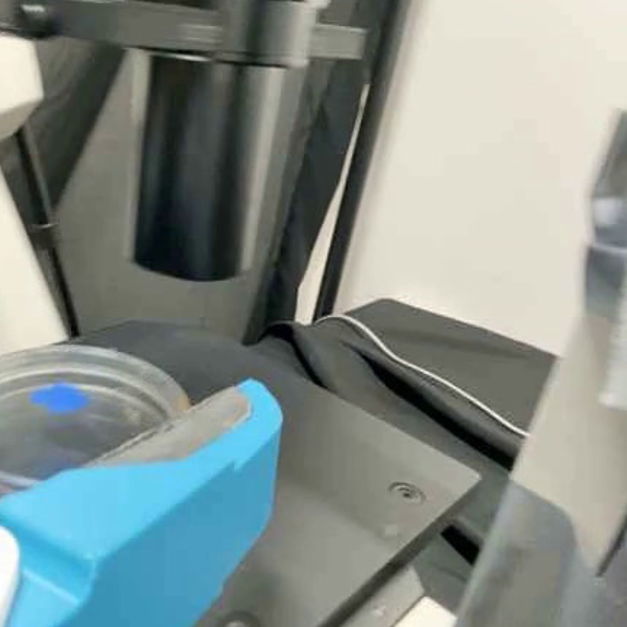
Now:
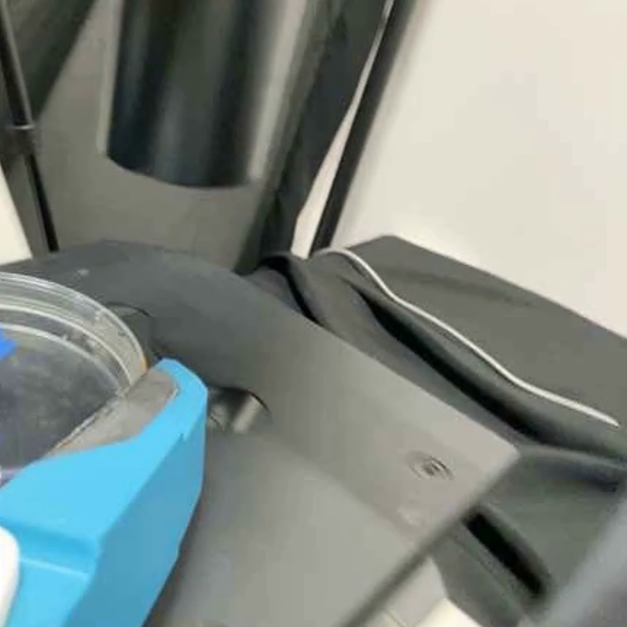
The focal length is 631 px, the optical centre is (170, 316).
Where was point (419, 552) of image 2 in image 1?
[396, 558]
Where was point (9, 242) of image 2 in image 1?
[49, 329]
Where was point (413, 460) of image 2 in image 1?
[396, 488]
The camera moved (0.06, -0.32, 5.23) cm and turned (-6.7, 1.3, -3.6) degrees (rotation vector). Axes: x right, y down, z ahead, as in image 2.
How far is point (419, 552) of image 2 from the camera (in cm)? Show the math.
Match in image 1: (396, 558)
Lens distortion: small
With the camera's turn undone = (396, 558) rotated by (6.7, -1.3, 3.6) degrees = (359, 488)
Shift in y = 488 - 552 = -64 px
Pixels from centre = 488 - 316 = 172 px
Depth = (focal length * move down - pixels from centre * move ahead) / shift = (631 * (-0.32) - 172 * 5.23) / (-64) = (-201.92 - 899.56) / (-64) = -1101.48 / (-64) = 17.2 cm
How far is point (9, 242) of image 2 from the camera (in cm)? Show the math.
Match in image 1: (49, 329)
Lens distortion: small
With the camera's turn undone = (49, 329) rotated by (6.7, -1.3, 3.6) degrees = (35, 247)
Shift in x = 35 - 9 = 26 px
Pixels from centre = 35 - 170 = -135 px
Depth = (focal length * move right - pixels from centre * move ahead) / shift = (631 * 0.06 - (-135) * 5.23) / 26 = (37.86 - (-706.05)) / 26 = 743.91 / 26 = 28.6 cm
